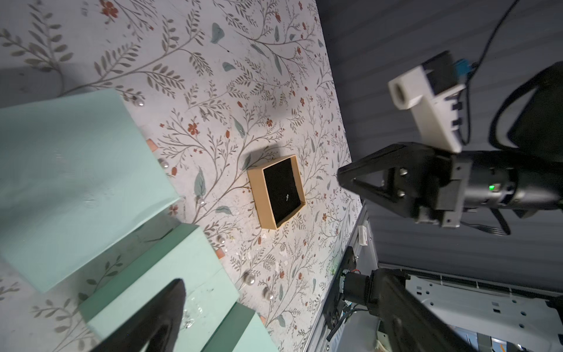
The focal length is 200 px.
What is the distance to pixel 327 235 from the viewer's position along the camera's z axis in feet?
1.545

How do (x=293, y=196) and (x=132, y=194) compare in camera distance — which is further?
(x=293, y=196)

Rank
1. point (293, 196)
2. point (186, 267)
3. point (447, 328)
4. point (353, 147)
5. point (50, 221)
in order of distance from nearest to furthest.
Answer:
point (447, 328), point (50, 221), point (186, 267), point (293, 196), point (353, 147)

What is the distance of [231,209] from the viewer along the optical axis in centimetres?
26.2

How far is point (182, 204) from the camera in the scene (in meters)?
0.212

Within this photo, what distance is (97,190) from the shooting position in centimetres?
13.3

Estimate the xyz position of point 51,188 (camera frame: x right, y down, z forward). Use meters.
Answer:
(-0.137, 0.007, 0.117)

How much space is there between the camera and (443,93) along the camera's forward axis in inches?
6.90

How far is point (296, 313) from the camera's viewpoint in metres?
0.354

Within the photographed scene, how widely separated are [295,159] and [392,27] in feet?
1.431

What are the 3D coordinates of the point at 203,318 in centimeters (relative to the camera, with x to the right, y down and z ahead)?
(-7.2, 12.5, 18.4)

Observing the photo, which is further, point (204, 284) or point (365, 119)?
point (365, 119)

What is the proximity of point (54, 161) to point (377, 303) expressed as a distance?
1.706 ft

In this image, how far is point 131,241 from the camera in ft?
0.573

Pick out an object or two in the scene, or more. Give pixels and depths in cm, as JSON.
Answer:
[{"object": "tray", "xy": [255, 195], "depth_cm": 28.8}, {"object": "earrings", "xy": [249, 279], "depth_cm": 26.6}]

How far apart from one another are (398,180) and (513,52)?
1.569 feet

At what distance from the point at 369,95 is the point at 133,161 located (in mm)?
600

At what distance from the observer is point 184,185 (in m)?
0.215
